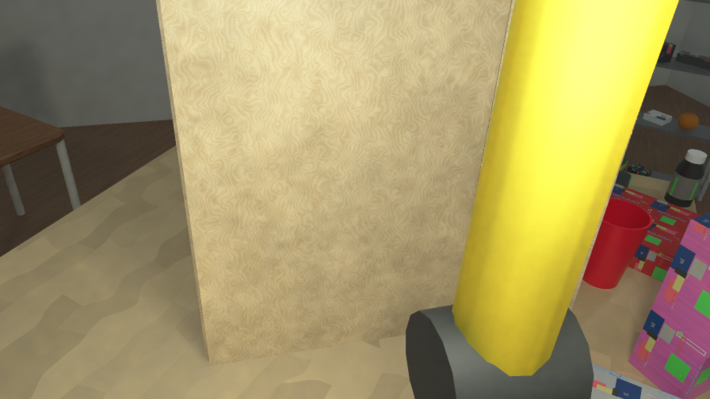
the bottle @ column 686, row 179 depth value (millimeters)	970
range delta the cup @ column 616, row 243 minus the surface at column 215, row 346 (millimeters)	109
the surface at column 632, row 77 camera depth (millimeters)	262
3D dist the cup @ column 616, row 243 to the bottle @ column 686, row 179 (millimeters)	330
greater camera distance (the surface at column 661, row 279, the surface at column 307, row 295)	surface at column 661, row 279
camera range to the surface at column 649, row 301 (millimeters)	781
